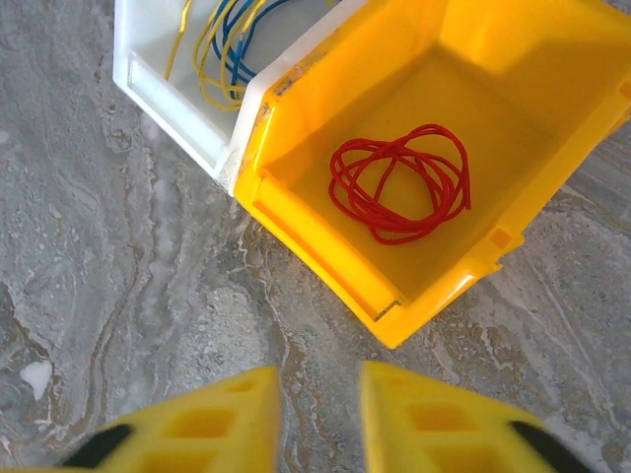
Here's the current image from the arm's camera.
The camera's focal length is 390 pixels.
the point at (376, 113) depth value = 252 millimetres
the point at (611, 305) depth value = 208 millimetres
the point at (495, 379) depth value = 203 millimetres
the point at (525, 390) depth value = 200 millimetres
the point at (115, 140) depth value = 272 millimetres
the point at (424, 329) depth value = 214 millimetres
